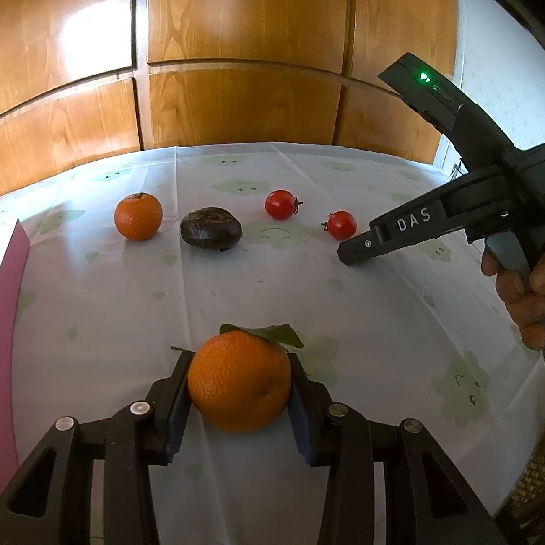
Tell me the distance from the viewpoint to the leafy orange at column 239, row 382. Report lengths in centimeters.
Around 8.3 centimeters.
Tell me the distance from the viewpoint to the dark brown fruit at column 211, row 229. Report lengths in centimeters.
Around 16.9 centimeters.
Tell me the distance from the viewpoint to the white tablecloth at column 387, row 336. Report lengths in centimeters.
Around 13.9 centimeters.
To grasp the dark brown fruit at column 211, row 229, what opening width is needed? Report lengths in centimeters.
Around 4.5 centimeters.
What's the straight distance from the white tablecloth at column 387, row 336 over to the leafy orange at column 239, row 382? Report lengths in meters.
Around 0.108 meters.
